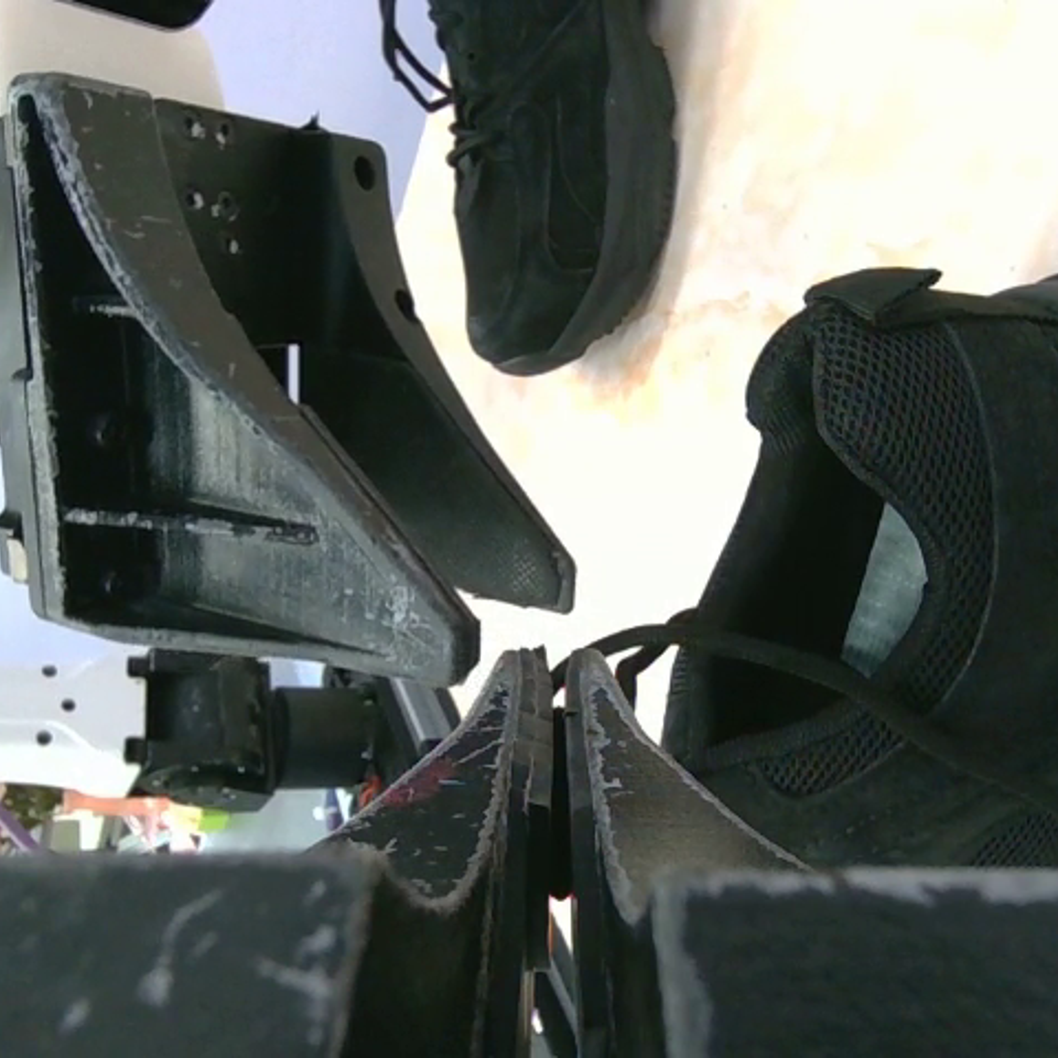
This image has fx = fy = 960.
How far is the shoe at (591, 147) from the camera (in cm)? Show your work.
Actual span ≈ 9.2 cm
Edge pixels: (457, 188), (670, 124)
Apparent span = √((670 − 457)² + (188 − 124)²) = 222 px
Distance from the camera = focal length × actual span ÷ apparent span = 960 × 9.2 ÷ 222 = 39.8 cm
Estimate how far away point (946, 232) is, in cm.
27.9
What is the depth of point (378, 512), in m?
0.175
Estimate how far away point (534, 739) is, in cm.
10.4
